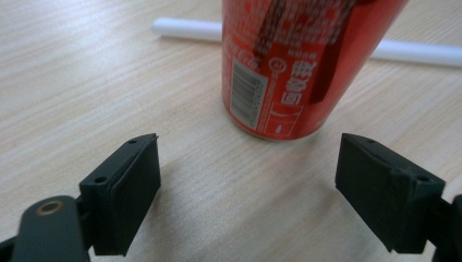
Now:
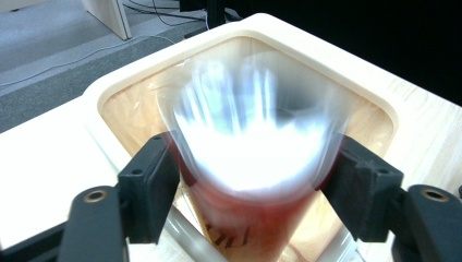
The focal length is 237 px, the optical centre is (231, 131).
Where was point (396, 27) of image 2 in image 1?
out of view
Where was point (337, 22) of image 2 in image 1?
out of view
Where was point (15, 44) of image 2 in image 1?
out of view
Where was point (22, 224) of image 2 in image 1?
out of view
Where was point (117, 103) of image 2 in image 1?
out of view
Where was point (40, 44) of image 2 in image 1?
out of view
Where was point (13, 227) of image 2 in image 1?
out of view
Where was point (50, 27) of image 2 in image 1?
out of view
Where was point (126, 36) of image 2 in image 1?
out of view
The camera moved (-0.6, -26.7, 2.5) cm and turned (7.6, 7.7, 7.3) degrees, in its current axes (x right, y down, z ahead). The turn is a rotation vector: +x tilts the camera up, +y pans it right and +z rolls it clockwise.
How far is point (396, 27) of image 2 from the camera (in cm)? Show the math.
Same point in image 1: out of view, so can't triangulate
Depth ~ 65.6 cm
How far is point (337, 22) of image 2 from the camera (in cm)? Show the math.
Same point in image 1: out of view, so can't triangulate
Depth ~ 75.7 cm
